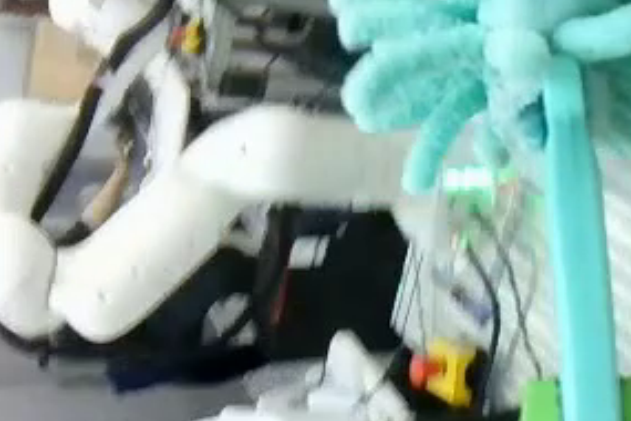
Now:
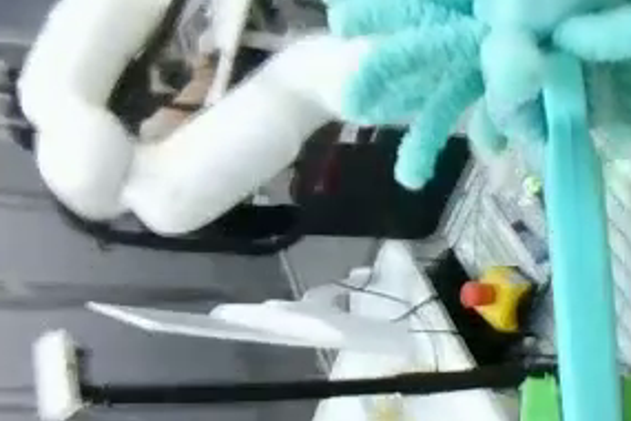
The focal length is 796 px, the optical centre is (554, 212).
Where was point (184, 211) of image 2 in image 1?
[114, 310]
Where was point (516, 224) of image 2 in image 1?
[457, 292]
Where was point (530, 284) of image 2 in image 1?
[476, 351]
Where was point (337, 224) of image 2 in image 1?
[305, 352]
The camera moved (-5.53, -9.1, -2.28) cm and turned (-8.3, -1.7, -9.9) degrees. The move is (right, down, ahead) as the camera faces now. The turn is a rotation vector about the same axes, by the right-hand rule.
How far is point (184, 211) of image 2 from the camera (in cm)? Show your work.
Match in image 1: (114, 310)
Lens distortion: too large to triangulate
Depth by eye ≈ 82.6 cm
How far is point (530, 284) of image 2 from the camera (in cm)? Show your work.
Match in image 1: (476, 351)
Lens distortion: small
Corrected for the turn = (476, 351) rotated by (8.3, 1.7, 9.9) degrees = (488, 222)
Disparity in y = 222 - 284 = -62 px
Pixels from centre = 222 - 212 = 10 px
Depth = (focal length · move down - pixels from centre · move ahead) / disparity = (796 · (-9.1) - 10 · (-2.28)) / (-62) = (-7243.6 - (-22.8)) / (-62) = -7220.8 / (-62) = 116.5 cm
